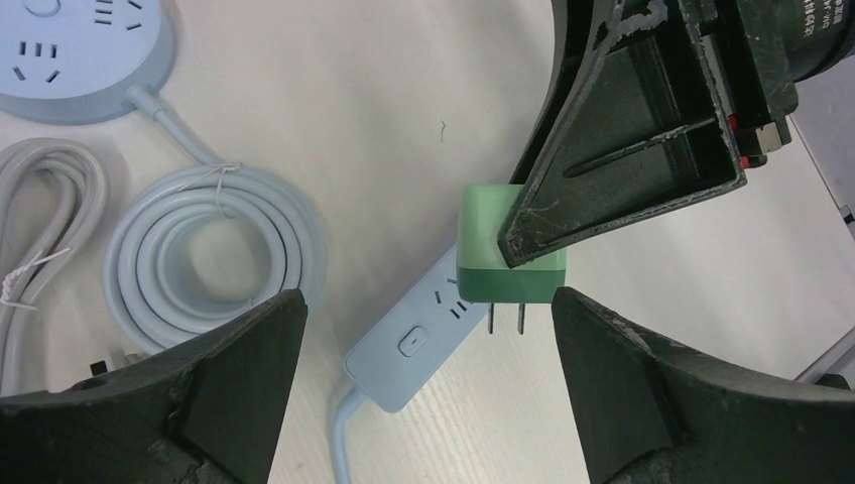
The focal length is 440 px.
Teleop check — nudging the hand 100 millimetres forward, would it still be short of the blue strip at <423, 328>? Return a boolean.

False

